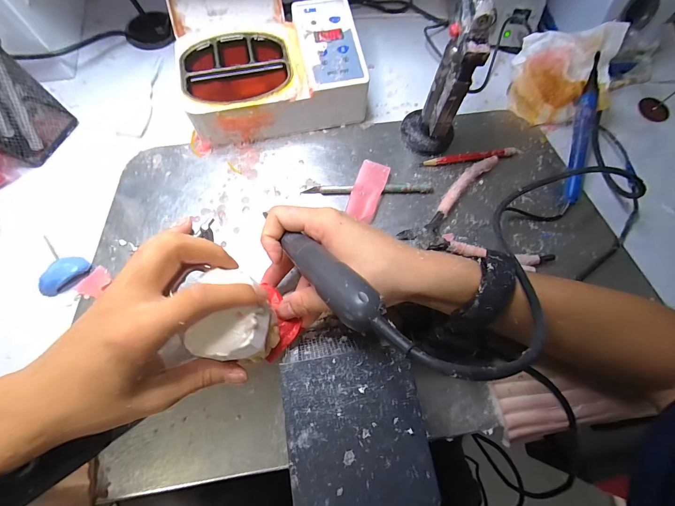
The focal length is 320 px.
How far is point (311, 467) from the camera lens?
0.182m

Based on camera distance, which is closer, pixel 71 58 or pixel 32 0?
pixel 32 0

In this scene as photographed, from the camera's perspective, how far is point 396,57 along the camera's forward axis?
41.3 centimetres

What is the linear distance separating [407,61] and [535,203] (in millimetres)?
241

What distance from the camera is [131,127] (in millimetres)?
359

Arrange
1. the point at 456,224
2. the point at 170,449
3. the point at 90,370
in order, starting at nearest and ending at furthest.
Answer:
the point at 90,370, the point at 170,449, the point at 456,224

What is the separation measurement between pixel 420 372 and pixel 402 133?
0.257m

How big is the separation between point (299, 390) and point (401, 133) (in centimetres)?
29.6

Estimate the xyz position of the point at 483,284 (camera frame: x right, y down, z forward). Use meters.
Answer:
(0.099, 0.022, 0.215)

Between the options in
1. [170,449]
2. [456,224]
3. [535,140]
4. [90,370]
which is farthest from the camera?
[535,140]

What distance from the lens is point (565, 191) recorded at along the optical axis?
34.5cm

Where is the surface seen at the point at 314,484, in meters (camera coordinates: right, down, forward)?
(-0.013, 0.131, 0.179)

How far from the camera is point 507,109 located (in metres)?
0.392

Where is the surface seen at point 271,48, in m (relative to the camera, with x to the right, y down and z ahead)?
(-0.071, -0.220, 0.340)

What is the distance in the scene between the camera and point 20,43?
337 mm

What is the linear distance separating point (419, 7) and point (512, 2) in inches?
4.77

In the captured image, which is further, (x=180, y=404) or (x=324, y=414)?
(x=180, y=404)

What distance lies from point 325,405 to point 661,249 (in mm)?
527

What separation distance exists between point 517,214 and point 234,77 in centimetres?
33.2

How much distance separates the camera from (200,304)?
177mm

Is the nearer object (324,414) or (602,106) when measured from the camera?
(324,414)

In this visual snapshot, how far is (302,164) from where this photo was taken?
0.348 meters

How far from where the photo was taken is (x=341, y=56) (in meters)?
0.323
